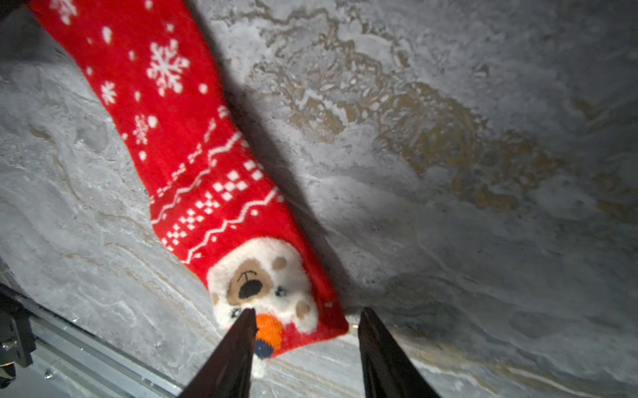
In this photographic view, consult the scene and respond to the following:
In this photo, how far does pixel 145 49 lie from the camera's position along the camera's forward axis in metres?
0.11

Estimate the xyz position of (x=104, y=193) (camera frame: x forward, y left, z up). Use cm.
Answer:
(15.7, 14.5, 0.2)

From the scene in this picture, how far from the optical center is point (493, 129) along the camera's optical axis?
0.259ft

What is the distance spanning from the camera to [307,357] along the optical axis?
126mm

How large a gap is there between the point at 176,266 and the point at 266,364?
82 mm

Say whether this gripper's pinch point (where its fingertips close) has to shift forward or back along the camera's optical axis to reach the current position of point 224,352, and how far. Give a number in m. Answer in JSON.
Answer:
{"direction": "back", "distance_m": 0.026}

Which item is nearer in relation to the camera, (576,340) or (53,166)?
(576,340)

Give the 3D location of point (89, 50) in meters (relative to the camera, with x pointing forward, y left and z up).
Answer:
(0.118, 0.118, 0.072)

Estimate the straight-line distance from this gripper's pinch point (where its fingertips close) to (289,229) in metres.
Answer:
0.04

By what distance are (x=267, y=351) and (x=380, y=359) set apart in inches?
2.42

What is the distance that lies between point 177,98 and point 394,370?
0.433 feet

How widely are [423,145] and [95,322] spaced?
0.950ft

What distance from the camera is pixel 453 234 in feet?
0.29

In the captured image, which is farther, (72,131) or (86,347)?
(86,347)

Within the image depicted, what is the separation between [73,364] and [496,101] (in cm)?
38.7

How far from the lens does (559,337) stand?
0.09 meters

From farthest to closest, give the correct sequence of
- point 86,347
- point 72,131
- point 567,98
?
1. point 86,347
2. point 72,131
3. point 567,98

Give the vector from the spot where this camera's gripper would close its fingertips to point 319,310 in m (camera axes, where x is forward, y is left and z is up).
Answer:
(0.010, -0.004, 0.000)

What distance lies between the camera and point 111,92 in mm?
120

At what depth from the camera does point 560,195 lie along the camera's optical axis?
0.252 feet

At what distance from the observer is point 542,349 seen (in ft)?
0.29

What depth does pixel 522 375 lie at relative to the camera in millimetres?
92

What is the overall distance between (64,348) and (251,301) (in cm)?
27.1

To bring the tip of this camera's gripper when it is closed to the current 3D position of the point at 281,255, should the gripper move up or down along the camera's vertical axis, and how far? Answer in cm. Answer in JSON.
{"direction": "up", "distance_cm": 2.5}

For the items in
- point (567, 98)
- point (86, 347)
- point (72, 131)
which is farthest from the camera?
point (86, 347)

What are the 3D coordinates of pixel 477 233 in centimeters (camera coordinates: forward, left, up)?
(8.7, -6.5, -1.4)
